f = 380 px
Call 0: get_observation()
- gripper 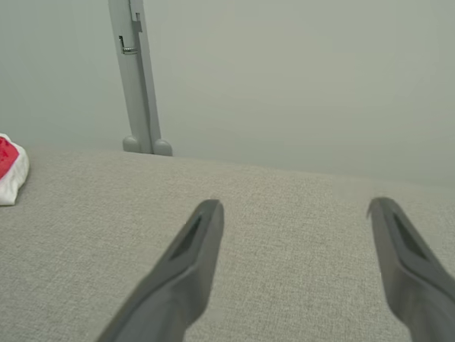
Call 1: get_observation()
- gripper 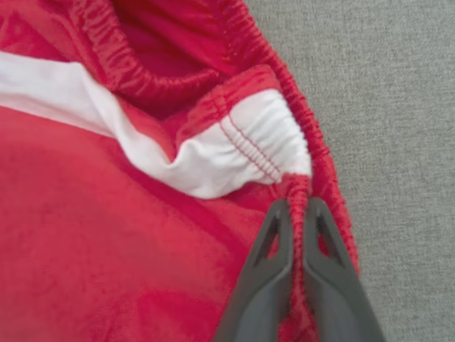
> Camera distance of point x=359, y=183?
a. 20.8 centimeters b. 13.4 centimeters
b
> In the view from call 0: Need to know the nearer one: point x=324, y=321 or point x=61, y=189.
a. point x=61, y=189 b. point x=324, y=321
b
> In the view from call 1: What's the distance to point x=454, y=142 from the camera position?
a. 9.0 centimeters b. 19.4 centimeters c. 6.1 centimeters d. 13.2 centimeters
d
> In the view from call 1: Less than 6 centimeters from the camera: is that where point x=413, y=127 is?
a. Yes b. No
b
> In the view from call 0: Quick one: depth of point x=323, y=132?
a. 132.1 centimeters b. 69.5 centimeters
b
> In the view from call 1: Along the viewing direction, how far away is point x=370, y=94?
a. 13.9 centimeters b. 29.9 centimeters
a
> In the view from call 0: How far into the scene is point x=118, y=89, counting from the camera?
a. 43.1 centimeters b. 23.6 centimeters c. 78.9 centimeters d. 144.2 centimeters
c
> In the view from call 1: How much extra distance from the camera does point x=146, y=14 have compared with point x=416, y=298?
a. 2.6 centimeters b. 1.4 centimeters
a
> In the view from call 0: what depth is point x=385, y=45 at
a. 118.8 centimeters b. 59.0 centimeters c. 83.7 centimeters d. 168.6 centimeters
b
